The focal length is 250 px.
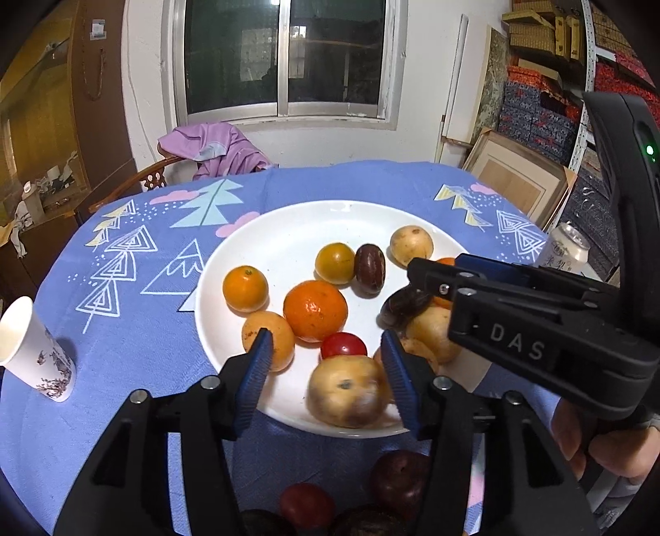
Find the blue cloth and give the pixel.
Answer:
[136, 350]

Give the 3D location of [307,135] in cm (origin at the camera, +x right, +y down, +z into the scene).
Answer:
(-8.9, -66.7, 112.0)

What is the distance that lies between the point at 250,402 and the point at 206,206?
334mm

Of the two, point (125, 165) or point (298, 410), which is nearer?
point (298, 410)

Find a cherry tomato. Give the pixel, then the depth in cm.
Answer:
(343,346), 15.5 cm

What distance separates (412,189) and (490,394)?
1.171 ft

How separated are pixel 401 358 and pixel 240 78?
1409 mm

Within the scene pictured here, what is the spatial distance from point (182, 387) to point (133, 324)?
0.092 meters

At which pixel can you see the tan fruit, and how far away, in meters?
(346,396), 0.115 meters

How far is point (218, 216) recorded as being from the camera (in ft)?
1.060

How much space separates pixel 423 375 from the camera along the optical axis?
8.2cm

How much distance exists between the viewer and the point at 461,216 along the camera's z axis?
35.4 centimetres

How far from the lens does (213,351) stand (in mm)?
145

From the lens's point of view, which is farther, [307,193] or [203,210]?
[307,193]

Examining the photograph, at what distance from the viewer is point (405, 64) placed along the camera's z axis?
35.87 inches

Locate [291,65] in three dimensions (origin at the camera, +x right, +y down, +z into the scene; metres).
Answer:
(-0.170, -1.020, 0.944)

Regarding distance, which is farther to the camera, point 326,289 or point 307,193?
point 307,193

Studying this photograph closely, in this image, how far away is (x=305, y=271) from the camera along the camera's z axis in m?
0.248

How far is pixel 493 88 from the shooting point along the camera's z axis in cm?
93.9

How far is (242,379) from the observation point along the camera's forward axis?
3.17 inches
